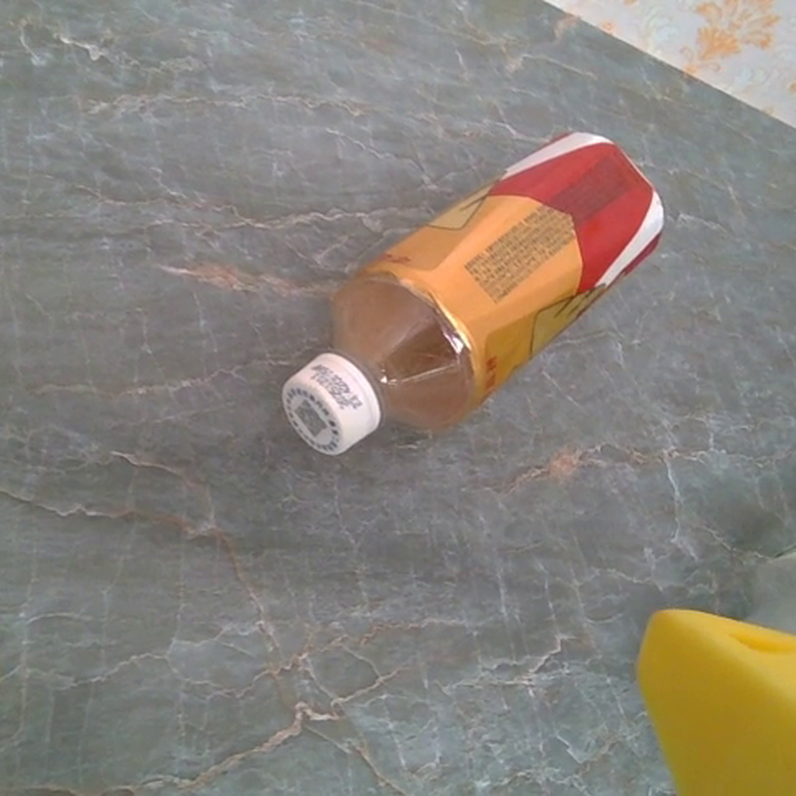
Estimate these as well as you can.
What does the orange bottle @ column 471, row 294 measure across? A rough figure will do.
~60 mm
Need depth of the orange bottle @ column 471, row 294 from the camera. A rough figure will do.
~213 mm
